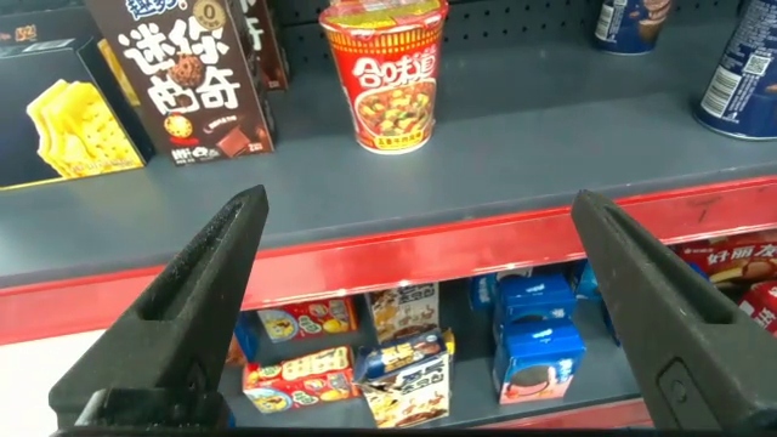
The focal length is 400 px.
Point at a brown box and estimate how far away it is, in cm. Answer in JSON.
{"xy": [176, 38], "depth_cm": 27.4}
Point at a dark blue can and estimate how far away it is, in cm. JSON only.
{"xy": [735, 111], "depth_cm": 31.5}
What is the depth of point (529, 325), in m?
0.532
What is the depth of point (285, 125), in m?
0.383
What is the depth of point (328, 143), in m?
0.355
